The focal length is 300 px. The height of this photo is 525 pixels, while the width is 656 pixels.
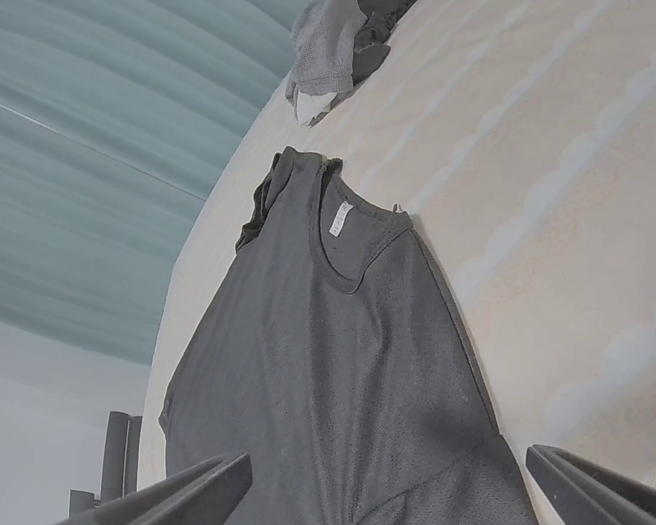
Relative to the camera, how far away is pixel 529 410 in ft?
0.308

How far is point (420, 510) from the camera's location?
10.8cm

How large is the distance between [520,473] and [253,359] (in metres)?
0.271

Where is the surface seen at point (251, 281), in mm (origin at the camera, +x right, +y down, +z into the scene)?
(-101, 23, 400)

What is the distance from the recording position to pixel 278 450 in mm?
216

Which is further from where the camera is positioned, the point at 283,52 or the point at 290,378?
the point at 283,52

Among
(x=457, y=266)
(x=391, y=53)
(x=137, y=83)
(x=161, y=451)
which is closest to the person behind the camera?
(x=457, y=266)

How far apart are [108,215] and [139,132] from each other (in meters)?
0.556

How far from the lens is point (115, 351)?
7.701ft

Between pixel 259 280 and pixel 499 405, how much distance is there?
0.314 meters

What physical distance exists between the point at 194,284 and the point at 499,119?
0.827 meters

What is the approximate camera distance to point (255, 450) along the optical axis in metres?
0.245

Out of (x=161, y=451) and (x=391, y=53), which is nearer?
(x=391, y=53)

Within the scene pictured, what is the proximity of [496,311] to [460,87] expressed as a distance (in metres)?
0.192

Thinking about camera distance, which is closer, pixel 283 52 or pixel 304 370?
pixel 304 370

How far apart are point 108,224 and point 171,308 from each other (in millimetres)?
1051

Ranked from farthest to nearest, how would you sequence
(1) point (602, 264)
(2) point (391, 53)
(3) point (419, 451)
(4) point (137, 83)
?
(4) point (137, 83) > (2) point (391, 53) > (3) point (419, 451) > (1) point (602, 264)

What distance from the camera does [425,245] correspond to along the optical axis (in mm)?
174

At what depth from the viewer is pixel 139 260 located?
195.0cm

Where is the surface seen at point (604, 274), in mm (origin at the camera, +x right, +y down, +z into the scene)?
(105, 1, 88)

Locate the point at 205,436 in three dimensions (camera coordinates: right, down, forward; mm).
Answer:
(-171, 223, 358)

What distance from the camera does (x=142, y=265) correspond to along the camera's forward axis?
197.4cm

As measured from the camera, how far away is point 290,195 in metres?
0.391
